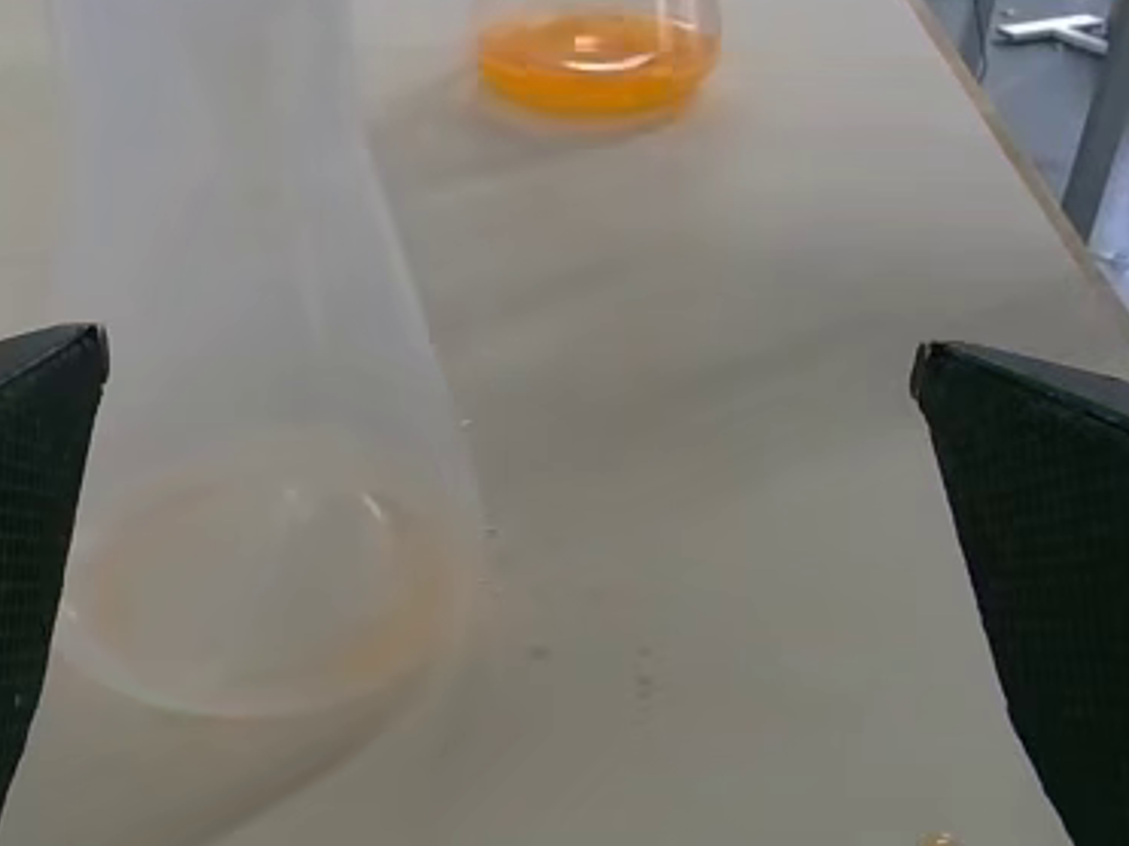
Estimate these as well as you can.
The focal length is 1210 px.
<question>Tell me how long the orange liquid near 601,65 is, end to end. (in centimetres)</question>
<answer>8.5cm</answer>
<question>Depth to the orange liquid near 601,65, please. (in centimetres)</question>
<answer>42.4cm</answer>
